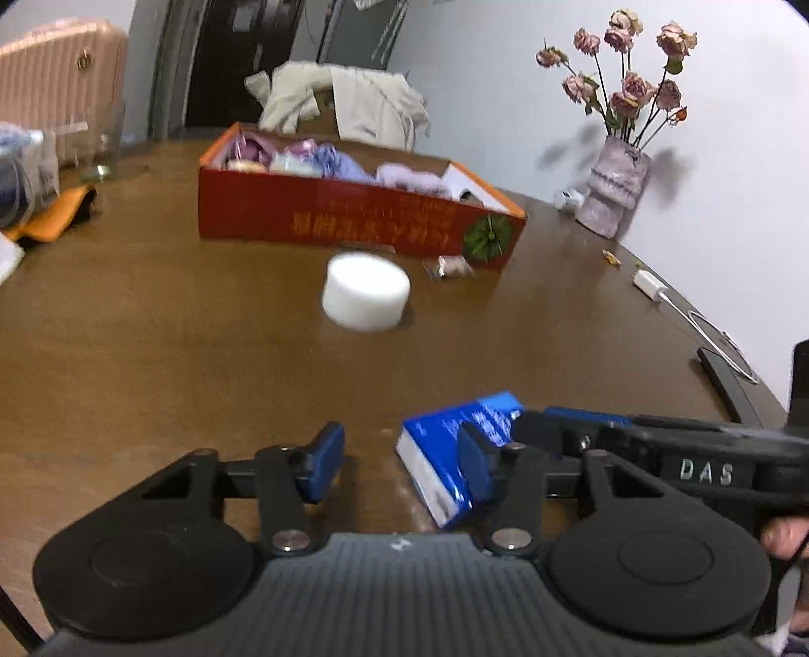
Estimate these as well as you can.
1. To get the vase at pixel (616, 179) over to the lilac cloth at pixel (397, 176), would it have to go right or left in the image?
left
2. The orange cardboard box at pixel (240, 206): which way does the lilac cloth at pixel (397, 176) have to move to get there, right or left?
left
3. Does the white foam cylinder appear to the left or to the right of the orange cardboard box at pixel (240, 206) in the frame?
right
